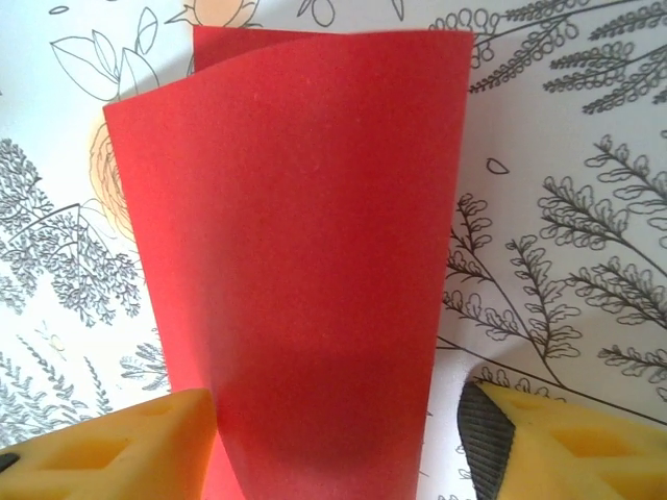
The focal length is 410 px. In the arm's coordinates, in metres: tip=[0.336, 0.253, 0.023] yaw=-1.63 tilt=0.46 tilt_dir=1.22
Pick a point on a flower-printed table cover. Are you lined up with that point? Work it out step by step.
Flower-printed table cover: at (554, 299)
Going straight down, the gripper lands at: (341, 404)
Error right in the image ≈ 0.040 m
Error up in the image ≈ 0.028 m
Image right, in the arm's axes = (cos(yaw), sin(yaw)) = (cos(-1.63), sin(-1.63)) = (-0.059, -0.998)
Image up, in the arm's axes = (-sin(yaw), cos(yaw)) = (0.998, -0.059)
Move = error right × image right + error up × image up = 0.040 × (-0.059, -0.998) + 0.028 × (0.998, -0.059) = (0.026, -0.042) m
Target = tip + move = (0.336, 0.253) + (0.026, -0.042) = (0.362, 0.211) m
Distance to move = √(0.026² + (-0.042)²) = 0.049 m
Lined up (within 0.02 m)? 0.049 ≥ 0.02, so no
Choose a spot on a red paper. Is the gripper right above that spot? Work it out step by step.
Red paper: at (288, 172)
Going straight down, the gripper lands at: (341, 404)
Error right in the image ≈ -0.007 m
Error up in the image ≈ 0.053 m
Image right, in the arm's axes = (cos(yaw), sin(yaw)) = (cos(-1.63), sin(-1.63)) = (-0.059, -0.998)
Image up, in the arm's axes = (-sin(yaw), cos(yaw)) = (0.998, -0.059)
Move = error right × image right + error up × image up = -0.007 × (-0.059, -0.998) + 0.053 × (0.998, -0.059) = (0.053, 0.004) m
Target = tip + move = (0.336, 0.253) + (0.053, 0.004) = (0.389, 0.257) m
Distance to move = √(0.053² + 0.004²) = 0.053 m
Lined up (within 0.02 m)? 0.053 ≥ 0.02, so no
